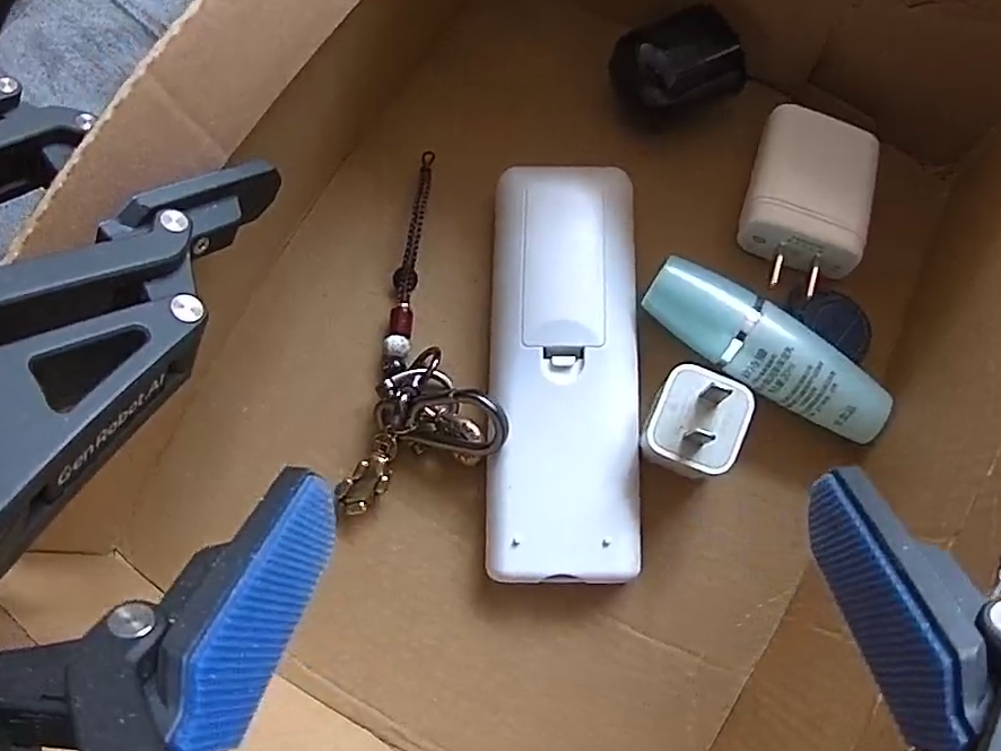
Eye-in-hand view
the small white plug seen at (698, 422) est. width	2.8cm
